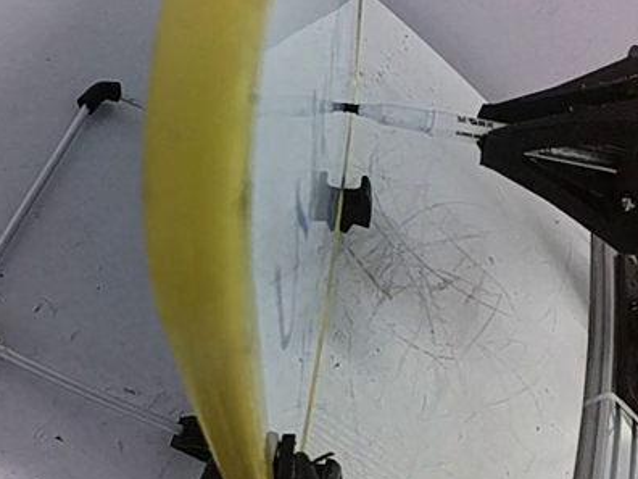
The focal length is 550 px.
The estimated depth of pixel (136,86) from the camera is 11.4 inches.
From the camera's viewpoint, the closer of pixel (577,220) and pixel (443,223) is pixel (577,220).
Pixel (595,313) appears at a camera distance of 18.5 inches.
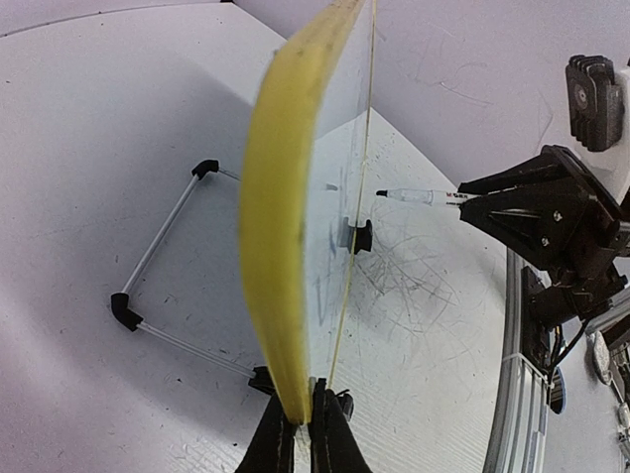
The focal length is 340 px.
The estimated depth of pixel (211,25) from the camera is 17.4 inches.
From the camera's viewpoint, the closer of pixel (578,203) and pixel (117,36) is pixel (578,203).
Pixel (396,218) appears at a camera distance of 15.7 inches.
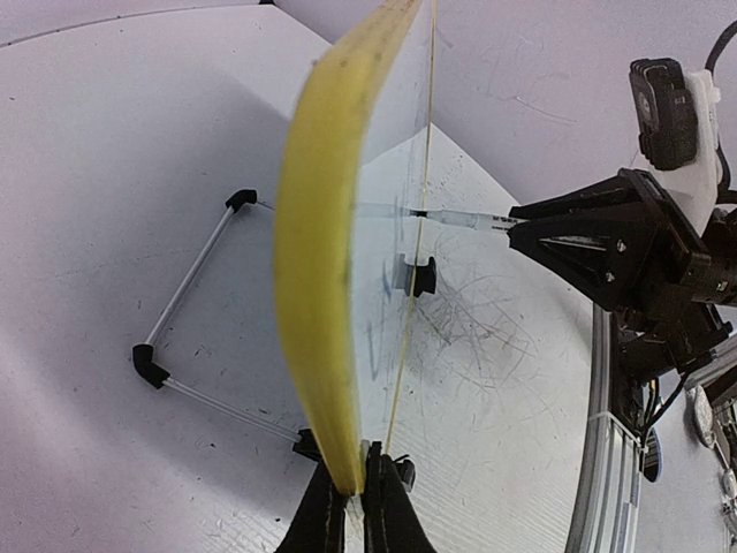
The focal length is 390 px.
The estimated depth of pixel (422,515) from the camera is 8.4 inches.
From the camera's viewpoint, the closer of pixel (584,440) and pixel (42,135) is pixel (42,135).
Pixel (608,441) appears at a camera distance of 13.1 inches.
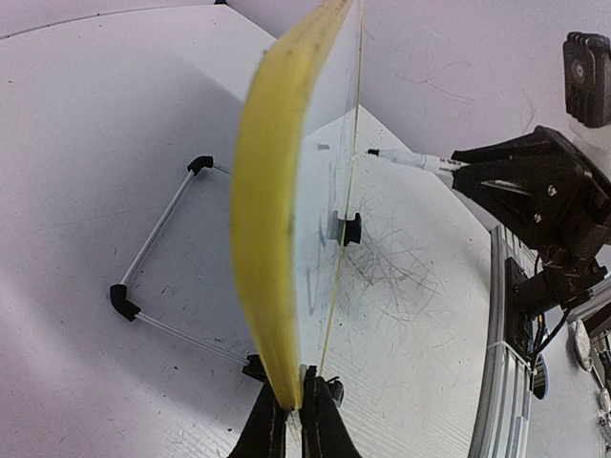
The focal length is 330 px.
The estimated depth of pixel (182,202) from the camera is 10.0 inches.
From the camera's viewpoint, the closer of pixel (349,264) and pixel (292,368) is pixel (292,368).
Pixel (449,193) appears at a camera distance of 21.4 inches.
